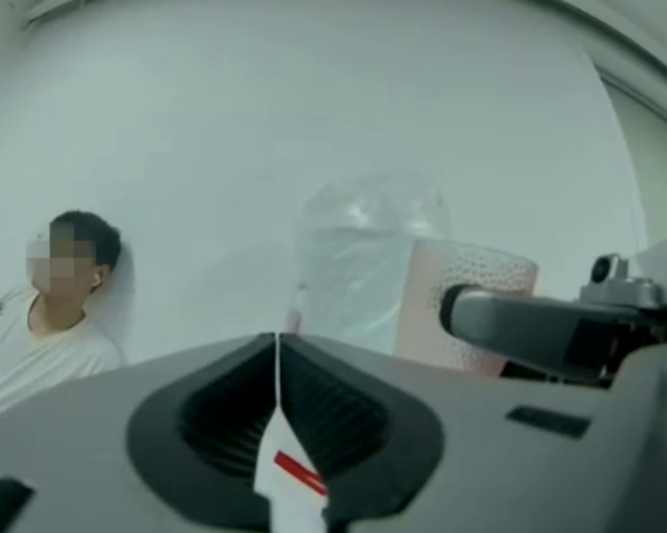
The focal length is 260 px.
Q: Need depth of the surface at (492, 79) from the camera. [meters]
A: 0.741 m.
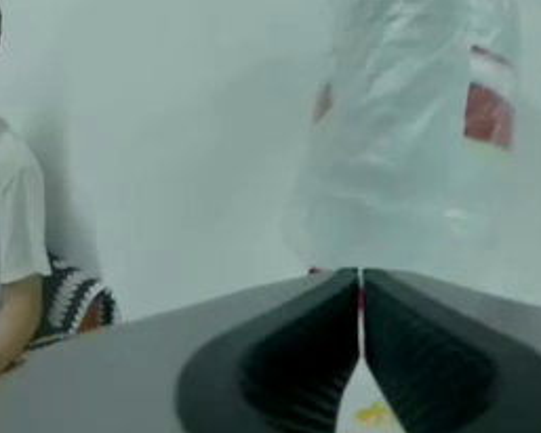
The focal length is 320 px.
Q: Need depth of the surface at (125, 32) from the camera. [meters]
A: 0.696 m.
